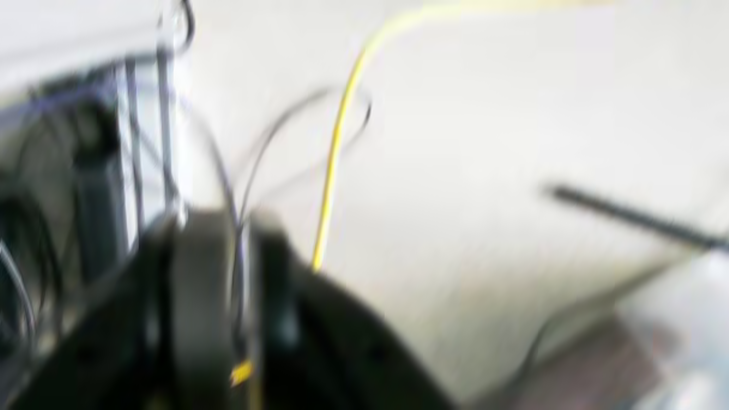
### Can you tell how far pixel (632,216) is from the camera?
approx. 73.6 centimetres

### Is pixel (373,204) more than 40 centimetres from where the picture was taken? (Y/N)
Y

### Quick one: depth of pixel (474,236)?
approx. 72.6 centimetres

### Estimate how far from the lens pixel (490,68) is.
approx. 67.5 centimetres

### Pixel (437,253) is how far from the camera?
approx. 72.8 centimetres

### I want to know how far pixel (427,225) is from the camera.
approx. 71.7 centimetres

